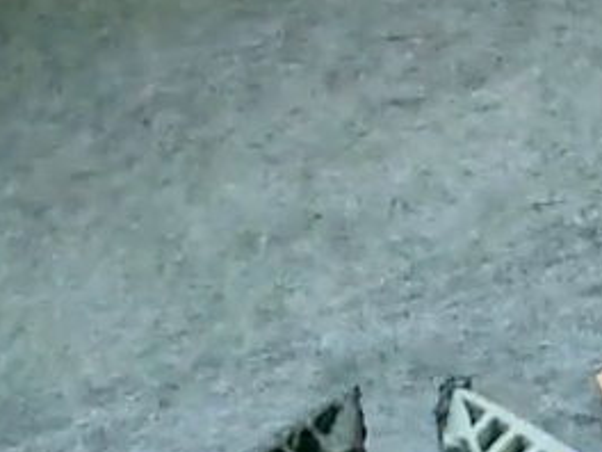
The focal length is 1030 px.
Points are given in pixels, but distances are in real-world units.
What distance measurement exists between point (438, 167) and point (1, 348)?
0.140m

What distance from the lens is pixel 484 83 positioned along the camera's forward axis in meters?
0.308

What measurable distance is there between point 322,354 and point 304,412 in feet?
0.055

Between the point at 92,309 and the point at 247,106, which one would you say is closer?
the point at 92,309

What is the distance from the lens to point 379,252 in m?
0.288

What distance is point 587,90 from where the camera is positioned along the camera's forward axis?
29.3 centimetres

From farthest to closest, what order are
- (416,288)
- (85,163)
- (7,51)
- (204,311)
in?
1. (7,51)
2. (85,163)
3. (204,311)
4. (416,288)

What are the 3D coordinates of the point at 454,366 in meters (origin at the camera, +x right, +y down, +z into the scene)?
(0.039, 0.036, 0.261)

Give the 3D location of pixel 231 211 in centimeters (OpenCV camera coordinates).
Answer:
(-2.1, -0.4, 31.3)

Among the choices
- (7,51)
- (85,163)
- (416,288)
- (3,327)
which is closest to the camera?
(416,288)

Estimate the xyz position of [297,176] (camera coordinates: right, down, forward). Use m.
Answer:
(-0.001, -0.015, 0.311)

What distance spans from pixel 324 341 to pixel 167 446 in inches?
1.97

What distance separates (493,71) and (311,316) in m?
0.093

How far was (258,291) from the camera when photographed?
295 mm

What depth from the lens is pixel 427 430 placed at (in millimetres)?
254

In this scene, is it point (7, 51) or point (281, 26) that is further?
point (7, 51)

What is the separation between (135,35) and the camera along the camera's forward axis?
374 millimetres

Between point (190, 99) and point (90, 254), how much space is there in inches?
2.43

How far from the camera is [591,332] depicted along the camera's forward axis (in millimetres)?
252

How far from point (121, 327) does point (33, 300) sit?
0.112 ft

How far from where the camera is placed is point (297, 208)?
1.000 ft

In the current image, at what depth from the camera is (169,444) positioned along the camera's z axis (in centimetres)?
27.8
